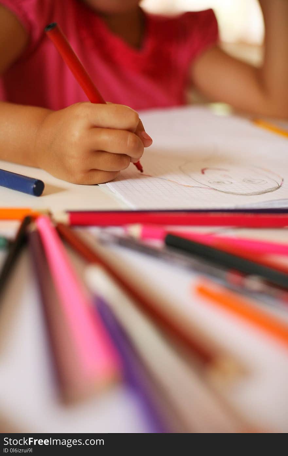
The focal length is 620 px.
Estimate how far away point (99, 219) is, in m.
0.389
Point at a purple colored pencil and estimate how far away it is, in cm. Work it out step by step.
Pixel: (131, 367)
Edges: (97, 296), (161, 432)
Apparent span = √((161 − 97)² + (432 − 296)²) = 150 px
True span ≈ 6.3 cm
Depth = focal length × true span ÷ apparent span = 620 × 6.3 ÷ 150 = 26.0 cm
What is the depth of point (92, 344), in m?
0.269
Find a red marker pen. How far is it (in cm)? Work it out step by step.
Pixel: (76, 67)
Edges: (49, 25), (142, 171)
Apparent span = √((142 − 49)² + (171 − 25)²) = 173 px
True span ≈ 12.5 cm
Depth = focal length × true span ÷ apparent span = 620 × 12.5 ÷ 173 = 44.8 cm
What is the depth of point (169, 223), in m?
0.387
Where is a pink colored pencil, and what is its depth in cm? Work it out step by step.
Pixel: (79, 312)
Edges: (41, 217), (105, 384)
Apparent span = √((105 − 41)² + (384 − 217)²) = 179 px
True span ≈ 8.3 cm
Depth = focal length × true span ÷ apparent span = 620 × 8.3 ÷ 179 = 28.7 cm
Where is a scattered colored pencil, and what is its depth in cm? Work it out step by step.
Pixel: (144, 301)
Edges: (57, 226), (218, 364)
Apparent span = √((218 − 57)² + (364 − 226)²) = 212 px
True span ≈ 10.1 cm
Depth = focal length × true span ÷ apparent span = 620 × 10.1 ÷ 212 = 29.5 cm
